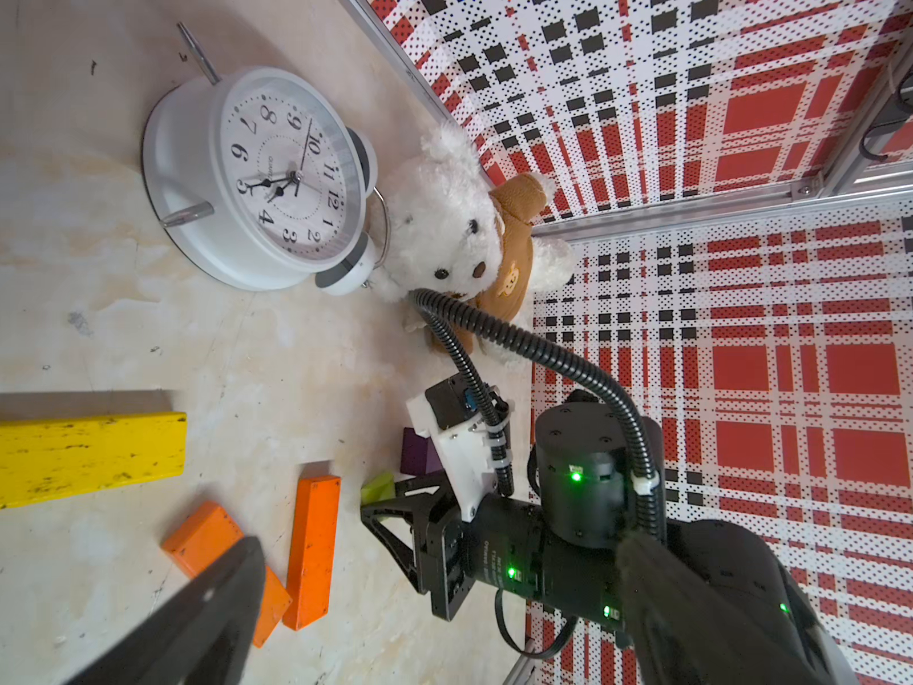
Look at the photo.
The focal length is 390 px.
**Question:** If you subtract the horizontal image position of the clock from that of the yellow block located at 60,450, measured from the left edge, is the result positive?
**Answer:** no

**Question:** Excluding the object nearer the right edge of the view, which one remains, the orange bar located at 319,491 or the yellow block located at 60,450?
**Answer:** the yellow block

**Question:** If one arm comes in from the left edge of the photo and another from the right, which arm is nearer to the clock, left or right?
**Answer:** left

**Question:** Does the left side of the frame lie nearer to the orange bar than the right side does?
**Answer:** yes

